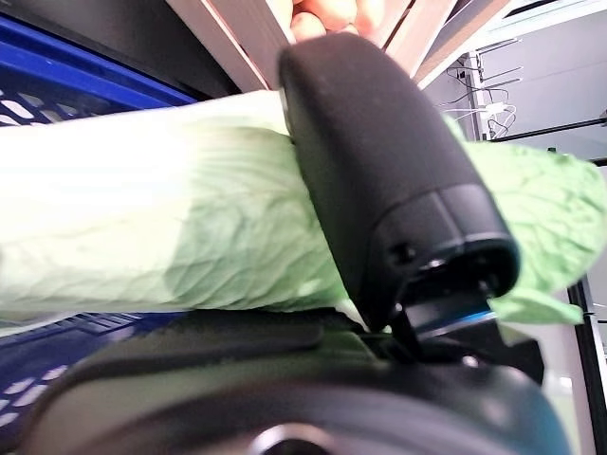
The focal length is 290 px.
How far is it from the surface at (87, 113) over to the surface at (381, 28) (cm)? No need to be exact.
About 38 cm
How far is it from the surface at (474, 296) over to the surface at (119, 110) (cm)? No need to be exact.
About 35 cm
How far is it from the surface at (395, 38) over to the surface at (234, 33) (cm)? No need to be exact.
About 24 cm
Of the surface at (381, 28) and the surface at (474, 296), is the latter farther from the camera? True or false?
False
